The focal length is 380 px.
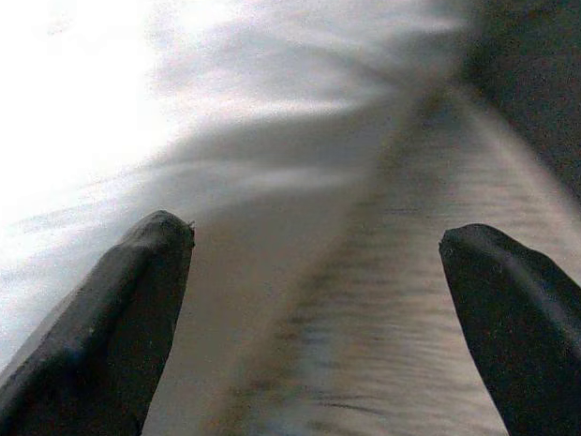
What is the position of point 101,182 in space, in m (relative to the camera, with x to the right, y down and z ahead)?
(-0.051, -0.010, 0.104)

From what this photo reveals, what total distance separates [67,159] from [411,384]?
22.4cm

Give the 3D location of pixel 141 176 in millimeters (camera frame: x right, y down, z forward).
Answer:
(-42, -12, 108)

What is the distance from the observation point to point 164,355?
0.082 m

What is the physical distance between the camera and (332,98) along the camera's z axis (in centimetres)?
18.8

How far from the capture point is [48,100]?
0.392 feet

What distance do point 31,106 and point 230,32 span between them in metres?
0.090

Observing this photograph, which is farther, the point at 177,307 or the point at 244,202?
the point at 244,202

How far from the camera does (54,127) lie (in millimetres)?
112

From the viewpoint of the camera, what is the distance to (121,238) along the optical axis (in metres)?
0.098

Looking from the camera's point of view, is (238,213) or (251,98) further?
(251,98)

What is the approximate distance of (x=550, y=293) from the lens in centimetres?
6.5

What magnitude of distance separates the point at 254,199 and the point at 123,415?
0.263ft

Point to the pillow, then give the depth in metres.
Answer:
(72, 108), 0.119 metres

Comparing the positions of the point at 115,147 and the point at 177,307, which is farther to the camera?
the point at 115,147

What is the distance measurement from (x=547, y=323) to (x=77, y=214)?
10.4 centimetres

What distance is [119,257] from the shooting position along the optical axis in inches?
2.79

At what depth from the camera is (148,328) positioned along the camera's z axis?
72 millimetres
